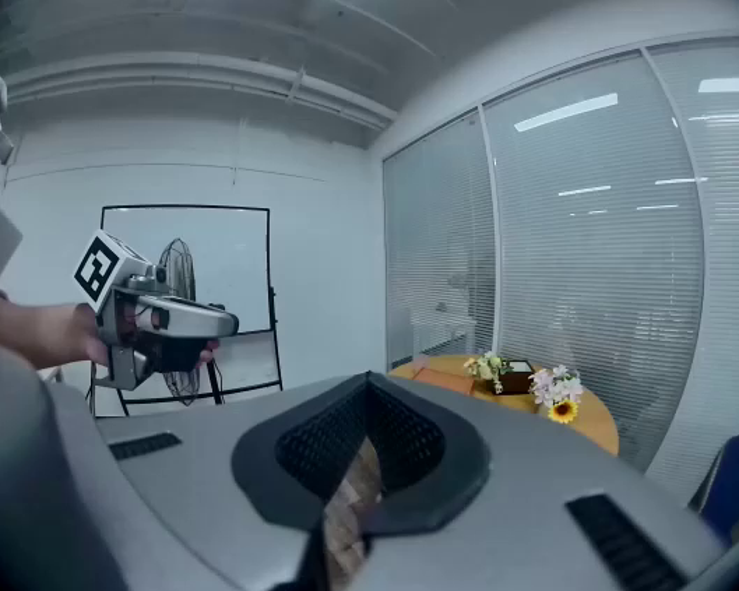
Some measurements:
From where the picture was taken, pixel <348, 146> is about 1.99 m away.
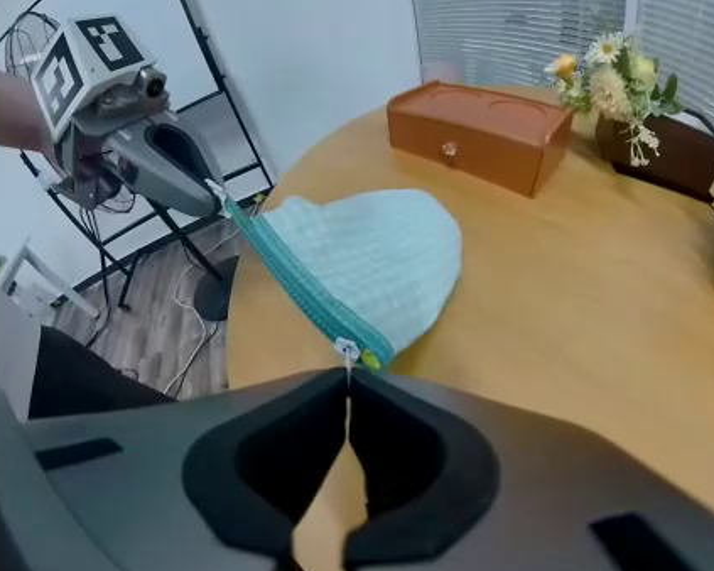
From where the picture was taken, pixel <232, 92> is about 1.12 m away.
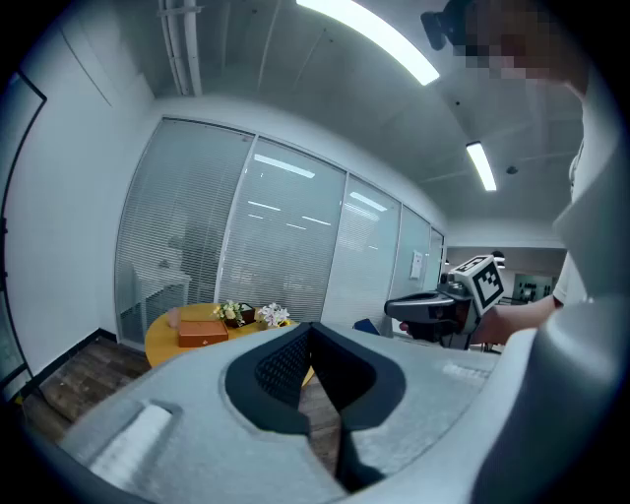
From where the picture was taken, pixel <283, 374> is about 0.07 m away.
